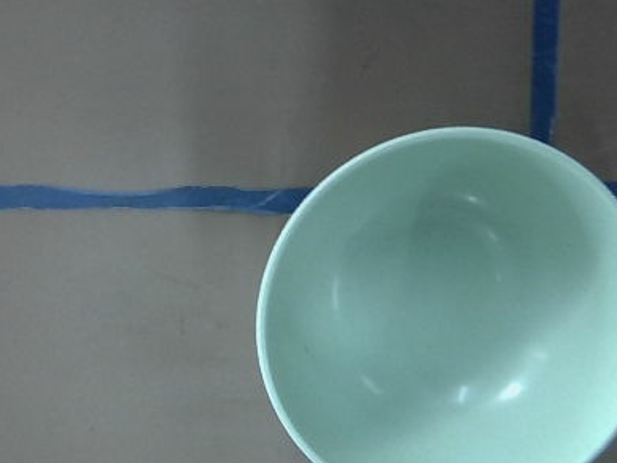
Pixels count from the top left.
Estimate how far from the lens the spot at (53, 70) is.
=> 280 mm
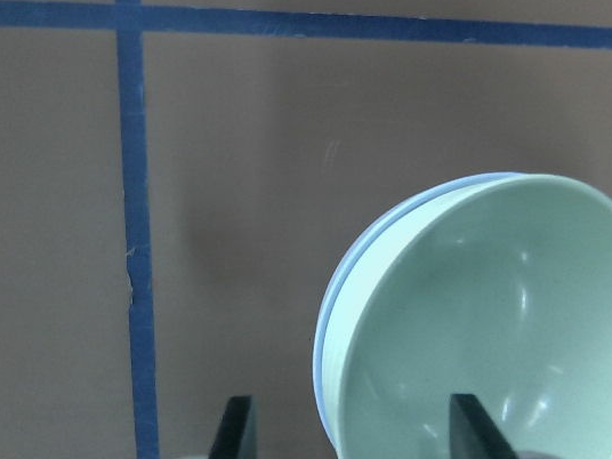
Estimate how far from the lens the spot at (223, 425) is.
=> 135 mm
